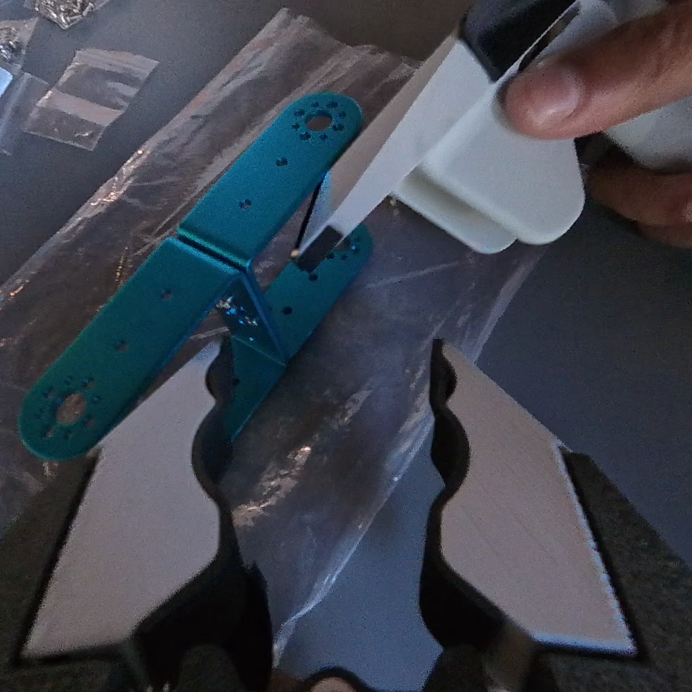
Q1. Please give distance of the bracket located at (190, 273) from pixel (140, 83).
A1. 0.169 m

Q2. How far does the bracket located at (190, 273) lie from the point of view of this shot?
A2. Looks like 0.126 m.

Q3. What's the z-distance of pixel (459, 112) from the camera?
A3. 0.125 m.

